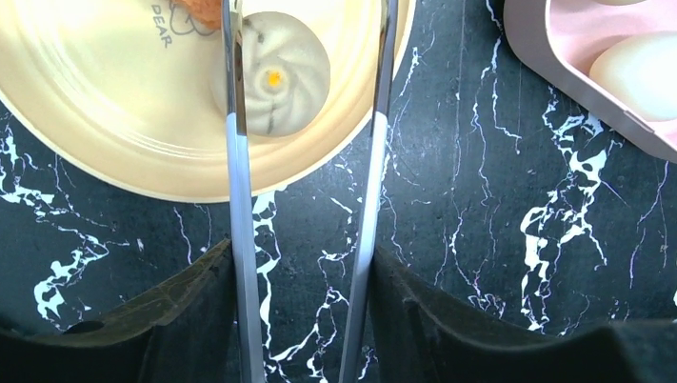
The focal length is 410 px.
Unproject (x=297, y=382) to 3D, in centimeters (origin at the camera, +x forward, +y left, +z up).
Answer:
(30.2, 3.1, -14.2)

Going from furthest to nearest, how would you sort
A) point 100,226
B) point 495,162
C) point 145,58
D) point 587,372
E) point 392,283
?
point 495,162 > point 100,226 > point 145,58 > point 392,283 > point 587,372

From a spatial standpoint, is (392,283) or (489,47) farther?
(489,47)

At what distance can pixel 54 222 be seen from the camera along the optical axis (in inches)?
8.68

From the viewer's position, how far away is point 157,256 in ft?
0.79

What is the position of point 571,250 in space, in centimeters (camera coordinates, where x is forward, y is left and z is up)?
(31.3, -17.1, -4.3)

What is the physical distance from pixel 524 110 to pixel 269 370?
245 mm

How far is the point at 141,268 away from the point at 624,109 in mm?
284

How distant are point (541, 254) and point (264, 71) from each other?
0.24 metres

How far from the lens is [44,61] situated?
0.18m

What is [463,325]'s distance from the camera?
3.01 inches

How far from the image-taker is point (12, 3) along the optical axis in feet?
0.56

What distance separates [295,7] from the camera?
0.20 m

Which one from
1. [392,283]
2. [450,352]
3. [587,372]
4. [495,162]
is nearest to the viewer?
[587,372]

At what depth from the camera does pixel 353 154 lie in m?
0.25

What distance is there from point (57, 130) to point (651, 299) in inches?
17.36

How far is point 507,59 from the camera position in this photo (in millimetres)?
248

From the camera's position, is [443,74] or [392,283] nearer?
[392,283]

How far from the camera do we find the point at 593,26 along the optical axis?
0.809 ft

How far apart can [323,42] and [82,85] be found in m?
0.12

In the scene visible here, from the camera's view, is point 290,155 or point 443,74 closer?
point 290,155

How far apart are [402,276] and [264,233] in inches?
6.19

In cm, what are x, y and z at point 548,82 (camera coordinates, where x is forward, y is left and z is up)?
(26.0, -12.7, 6.6)
